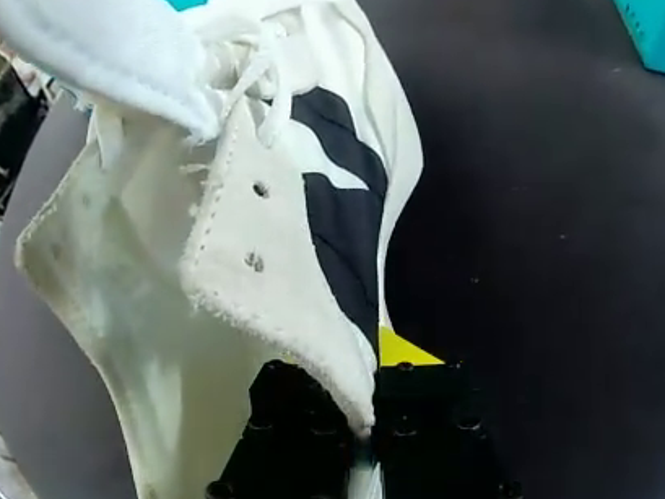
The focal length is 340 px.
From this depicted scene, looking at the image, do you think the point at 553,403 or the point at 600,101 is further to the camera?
the point at 600,101

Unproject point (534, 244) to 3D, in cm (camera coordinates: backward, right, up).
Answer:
(-16.4, 10.9, 0.0)

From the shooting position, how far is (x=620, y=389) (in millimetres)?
124

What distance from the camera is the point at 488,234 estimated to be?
0.576ft

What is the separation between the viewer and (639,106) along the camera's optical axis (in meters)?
0.152

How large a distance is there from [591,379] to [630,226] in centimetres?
9.1

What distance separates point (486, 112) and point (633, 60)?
0.150 metres

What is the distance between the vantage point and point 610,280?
0.142 metres

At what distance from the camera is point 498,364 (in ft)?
0.510

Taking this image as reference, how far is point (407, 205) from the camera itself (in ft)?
0.647

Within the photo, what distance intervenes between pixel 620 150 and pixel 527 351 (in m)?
0.141

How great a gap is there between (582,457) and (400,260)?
15.8 cm

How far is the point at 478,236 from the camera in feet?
0.582

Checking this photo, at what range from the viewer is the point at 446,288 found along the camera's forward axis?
17.6 cm

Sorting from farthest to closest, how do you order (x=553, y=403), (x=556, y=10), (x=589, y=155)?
(x=556, y=10), (x=589, y=155), (x=553, y=403)

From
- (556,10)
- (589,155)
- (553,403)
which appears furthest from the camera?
(556,10)

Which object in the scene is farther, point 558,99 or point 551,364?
point 558,99

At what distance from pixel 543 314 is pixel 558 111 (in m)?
0.134

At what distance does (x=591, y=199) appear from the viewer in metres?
0.157

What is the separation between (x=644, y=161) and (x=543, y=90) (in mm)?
88

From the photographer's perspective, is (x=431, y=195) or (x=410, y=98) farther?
(x=410, y=98)

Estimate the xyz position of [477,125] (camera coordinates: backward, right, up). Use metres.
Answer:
(-0.195, 0.092, 0.078)

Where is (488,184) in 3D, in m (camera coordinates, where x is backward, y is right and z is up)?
(-0.183, 0.091, 0.037)
